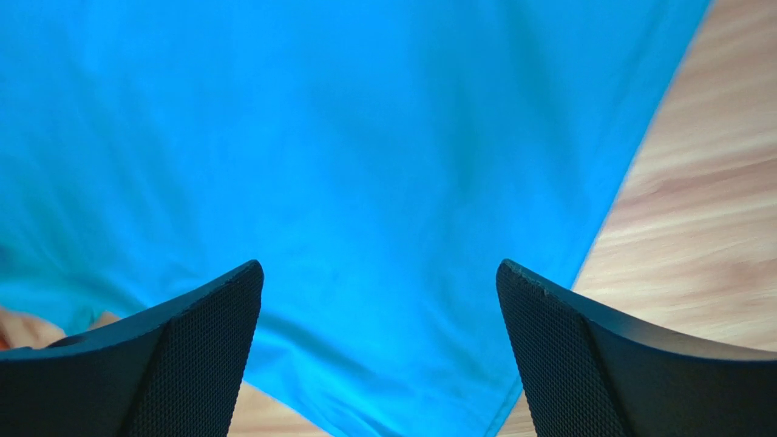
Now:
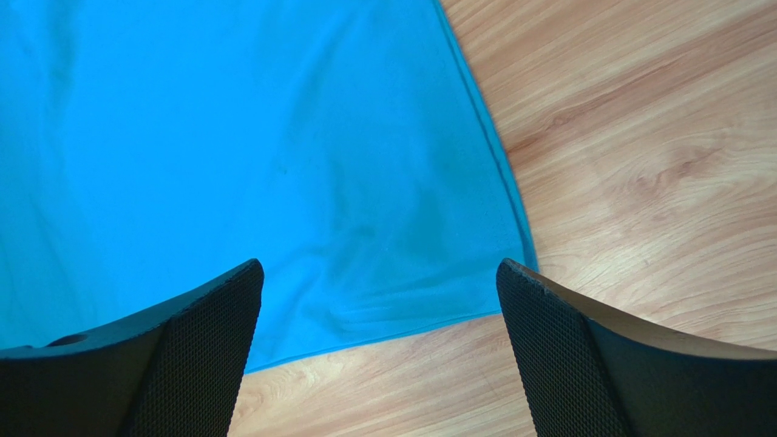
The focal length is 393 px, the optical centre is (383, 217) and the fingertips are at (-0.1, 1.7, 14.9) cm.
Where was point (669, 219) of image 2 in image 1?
[759, 307]
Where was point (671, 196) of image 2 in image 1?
[769, 286]
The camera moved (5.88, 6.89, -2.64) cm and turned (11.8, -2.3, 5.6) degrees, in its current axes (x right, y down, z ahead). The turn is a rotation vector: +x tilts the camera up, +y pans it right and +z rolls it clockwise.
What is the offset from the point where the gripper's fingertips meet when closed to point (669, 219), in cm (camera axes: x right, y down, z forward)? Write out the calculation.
In image 1: (759, 307)
Lens distortion: small
Corrected for the turn = (759, 307) rotated by (-11.8, 2.3, -5.6) degrees = (828, 360)
Shift in x = 828 - 669 = 159 px
Pixels from centre = 828 - 383 = 445 px
Depth = (focal length * move right - pixels from centre * move ahead) / shift = (393 * 5.88 - 445 * (-2.64)) / 159 = (2310.84 - (-1174.8)) / 159 = 3485.64 / 159 = 21.9 cm
Right of the camera ≈ 16.2 cm
Down from the camera ≈ 0.1 cm
From the fingertips = (right, down, depth) - fingertips = (16.2, 0.1, 21.9) - (-0.1, 1.7, 14.9) = (16.3, -1.6, 7.0) cm
Between the fingers? no
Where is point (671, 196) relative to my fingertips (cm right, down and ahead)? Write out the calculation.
In image 1: (769, 286)
Lens distortion: small
Corrected for the turn = (769, 286) rotated by (-11.8, 2.3, -5.6) degrees = (832, 335)
Shift in x = 832 - 671 = 161 px
Pixels from centre = 832 - 383 = 449 px
Depth = (focal length * move right - pixels from centre * move ahead) / shift = (393 * 5.88 - 449 * (-2.64)) / 161 = (2310.84 - (-1185.36)) / 161 = 3496.2 / 161 = 21.7 cm
Right of the camera ≈ 16.1 cm
Down from the camera ≈ -1.1 cm
From the fingertips = (right, down, depth) - fingertips = (16.1, -1.1, 21.7) - (-0.1, 1.7, 14.9) = (16.2, -2.8, 6.8) cm
Between the fingers? no
